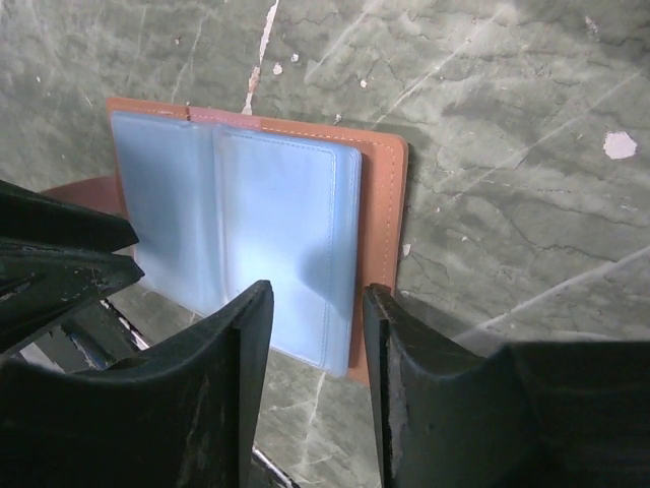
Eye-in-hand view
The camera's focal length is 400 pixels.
How far apart, point to point, are point (331,418) and point (516,266)? Measure in metres.
Approx. 0.117 m.
dist point (622,432) to point (96,71)? Measure in metres.
Approx. 0.244 m.
Tell me how far into the scene point (62,221) sits, measured from the camera. Measure in metres.
Approx. 0.182 m.
From the camera, how far is point (331,418)? Measure in metres.
Approx. 0.192 m.
